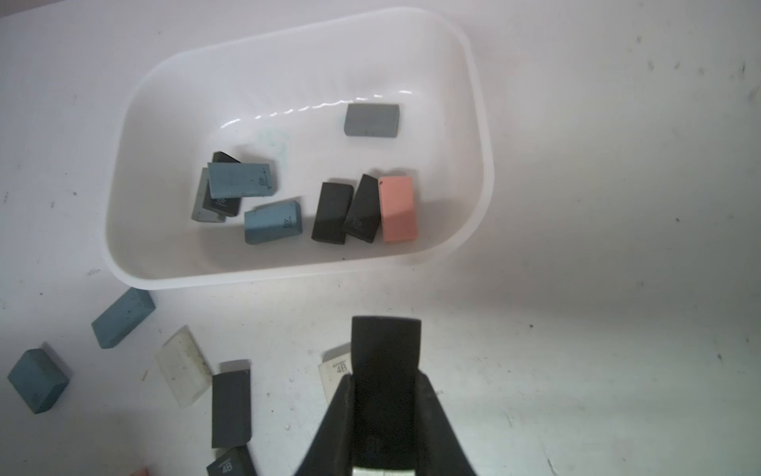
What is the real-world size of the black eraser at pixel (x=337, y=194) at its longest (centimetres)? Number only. 4.5
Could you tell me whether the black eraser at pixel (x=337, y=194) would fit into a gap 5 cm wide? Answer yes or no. yes
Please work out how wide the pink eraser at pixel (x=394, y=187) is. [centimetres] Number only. 2.6
